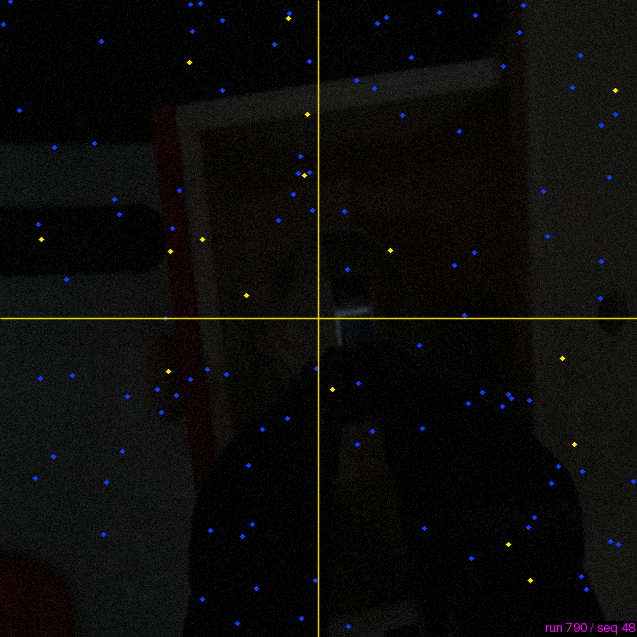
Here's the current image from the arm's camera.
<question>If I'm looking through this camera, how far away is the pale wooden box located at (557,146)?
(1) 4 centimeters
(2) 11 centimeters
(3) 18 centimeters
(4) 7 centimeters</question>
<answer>2</answer>
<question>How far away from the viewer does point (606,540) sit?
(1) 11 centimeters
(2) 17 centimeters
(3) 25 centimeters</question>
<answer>1</answer>
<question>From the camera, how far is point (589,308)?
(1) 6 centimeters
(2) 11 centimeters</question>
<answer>2</answer>
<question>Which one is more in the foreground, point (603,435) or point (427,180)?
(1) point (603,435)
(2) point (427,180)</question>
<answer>1</answer>
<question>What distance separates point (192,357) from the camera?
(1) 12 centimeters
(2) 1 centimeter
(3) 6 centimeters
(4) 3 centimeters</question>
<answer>1</answer>
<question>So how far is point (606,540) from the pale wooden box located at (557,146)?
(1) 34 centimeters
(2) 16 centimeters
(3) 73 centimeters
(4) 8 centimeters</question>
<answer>4</answer>
